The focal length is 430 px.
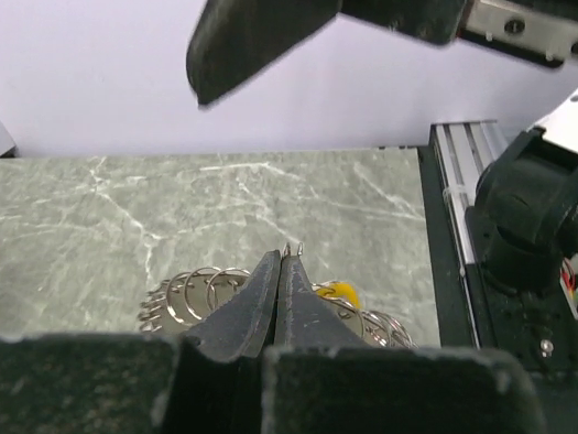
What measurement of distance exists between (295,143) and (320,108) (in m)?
0.074

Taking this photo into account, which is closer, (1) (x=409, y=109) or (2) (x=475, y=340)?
(2) (x=475, y=340)

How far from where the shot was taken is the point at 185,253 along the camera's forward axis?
1.656 ft

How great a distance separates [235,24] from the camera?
0.314 ft

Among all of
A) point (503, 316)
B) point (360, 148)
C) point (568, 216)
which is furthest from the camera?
point (360, 148)

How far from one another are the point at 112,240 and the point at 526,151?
463mm

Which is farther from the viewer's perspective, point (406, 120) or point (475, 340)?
point (406, 120)

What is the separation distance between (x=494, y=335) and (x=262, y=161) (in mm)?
386

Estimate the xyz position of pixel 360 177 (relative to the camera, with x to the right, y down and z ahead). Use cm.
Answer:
(9.5, -5.2, 56.9)

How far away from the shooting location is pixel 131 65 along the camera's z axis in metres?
0.632

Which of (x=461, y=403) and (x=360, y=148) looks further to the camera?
(x=360, y=148)

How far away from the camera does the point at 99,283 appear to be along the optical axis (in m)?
0.488

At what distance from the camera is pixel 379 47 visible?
0.565 m

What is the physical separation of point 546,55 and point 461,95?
1.673ft

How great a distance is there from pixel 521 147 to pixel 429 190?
0.211 metres

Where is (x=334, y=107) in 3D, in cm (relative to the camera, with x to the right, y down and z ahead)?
(6.7, -16.1, 63.2)

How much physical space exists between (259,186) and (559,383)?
39.7 cm

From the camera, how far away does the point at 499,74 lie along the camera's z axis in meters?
0.571

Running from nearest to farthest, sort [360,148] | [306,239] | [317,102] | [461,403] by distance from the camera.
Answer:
[461,403] < [306,239] < [317,102] < [360,148]

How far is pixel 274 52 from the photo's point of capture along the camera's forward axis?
4.55 inches

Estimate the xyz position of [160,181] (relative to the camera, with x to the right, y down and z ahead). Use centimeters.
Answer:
(-18.4, -5.1, 62.2)

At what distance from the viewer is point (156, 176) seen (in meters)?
0.633

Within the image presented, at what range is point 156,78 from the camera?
0.641 m
